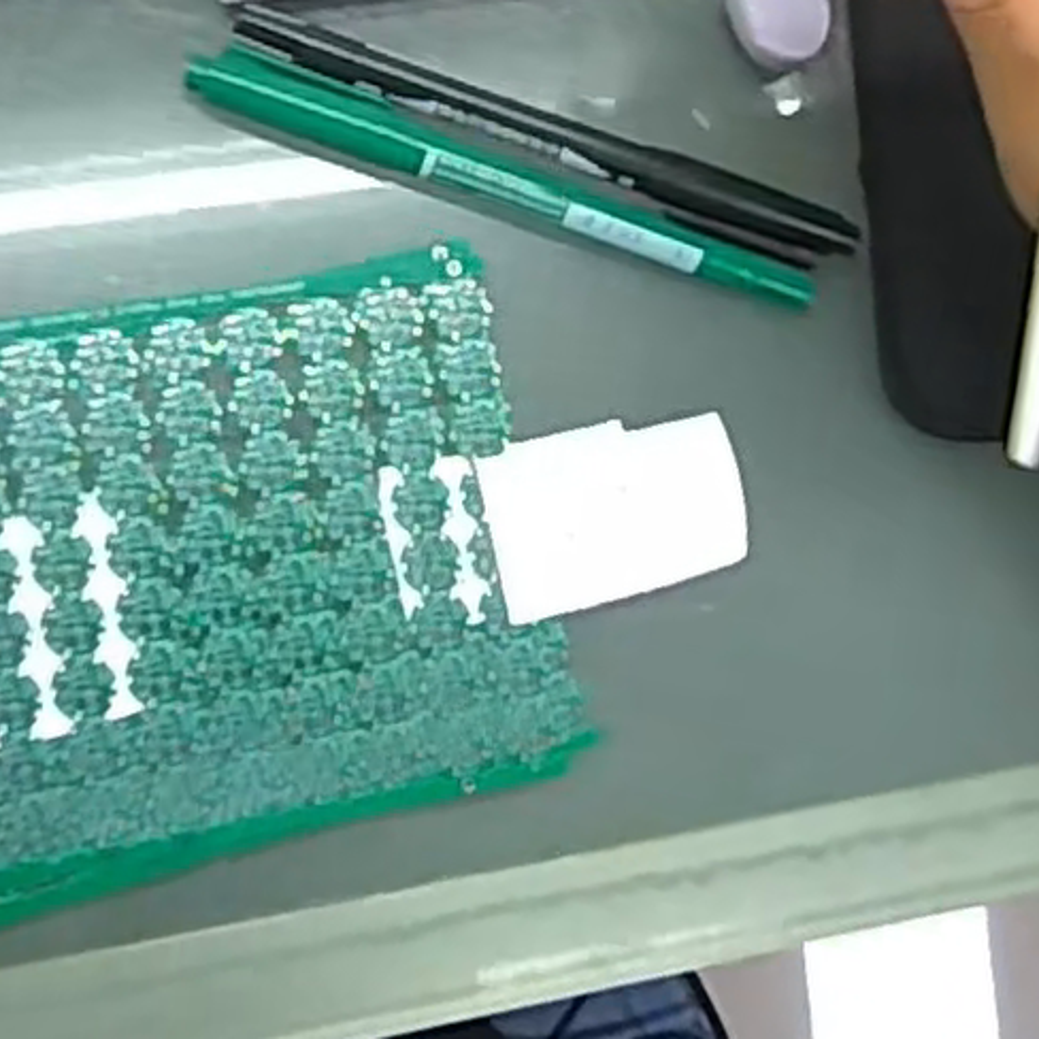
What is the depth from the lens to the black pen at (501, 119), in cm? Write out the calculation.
Opposite edges: (229, 1), (859, 241)
Actual size across the line of sight ≈ 14.5 cm
Apparent size = √((859 - 229)² + (241 - 1)²) = 674 px
Focal length ≈ 1410 px
Distance from the camera = focal length × actual size / apparent size = 1410 × 14.5 / 674 = 30.3 cm
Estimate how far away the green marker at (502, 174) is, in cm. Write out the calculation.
Opposite edges: (190, 64), (810, 297)
Actual size across the line of sight ≈ 14.2 cm
Apparent size = √((810 - 190)² + (297 - 64)²) = 662 px
Distance from the camera = focal length × actual size / apparent size = 1410 × 14.2 / 662 = 30.2 cm
